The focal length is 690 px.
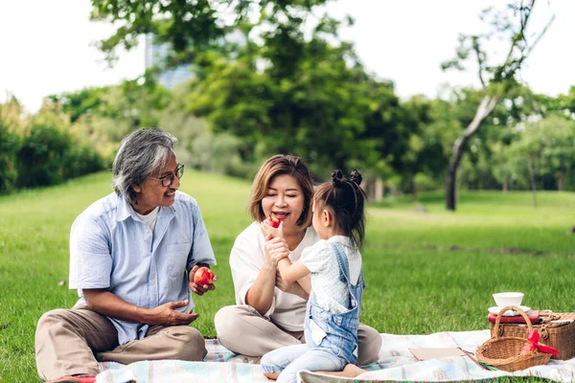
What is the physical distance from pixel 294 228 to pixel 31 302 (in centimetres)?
338

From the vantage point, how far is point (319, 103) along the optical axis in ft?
107

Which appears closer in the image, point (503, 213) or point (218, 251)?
point (218, 251)

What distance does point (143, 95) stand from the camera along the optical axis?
112ft

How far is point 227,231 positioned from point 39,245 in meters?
4.76

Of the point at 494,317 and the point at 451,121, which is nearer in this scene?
the point at 494,317

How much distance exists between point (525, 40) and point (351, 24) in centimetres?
1671

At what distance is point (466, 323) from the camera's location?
221 inches

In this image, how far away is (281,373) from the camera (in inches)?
143

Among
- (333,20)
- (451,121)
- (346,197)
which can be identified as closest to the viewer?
(346,197)

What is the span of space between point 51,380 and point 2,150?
1437 cm

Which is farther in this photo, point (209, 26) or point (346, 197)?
point (209, 26)

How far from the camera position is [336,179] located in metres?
3.65

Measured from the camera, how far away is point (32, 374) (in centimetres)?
400

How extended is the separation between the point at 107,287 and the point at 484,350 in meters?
2.27

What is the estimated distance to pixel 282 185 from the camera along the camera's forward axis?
4.13 m

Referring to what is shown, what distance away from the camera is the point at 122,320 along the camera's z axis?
4.13m

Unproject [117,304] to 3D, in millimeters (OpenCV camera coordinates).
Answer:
(-984, 651, 3984)

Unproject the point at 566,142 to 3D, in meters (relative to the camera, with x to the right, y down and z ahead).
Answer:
(7.82, -1.38, 19.28)

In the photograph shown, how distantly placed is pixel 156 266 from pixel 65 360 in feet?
2.62

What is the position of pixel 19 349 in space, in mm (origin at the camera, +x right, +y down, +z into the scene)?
(-1854, 1091, 4770)

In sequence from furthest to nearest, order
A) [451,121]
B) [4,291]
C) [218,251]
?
1. [451,121]
2. [218,251]
3. [4,291]

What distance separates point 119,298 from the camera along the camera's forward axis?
13.2 ft
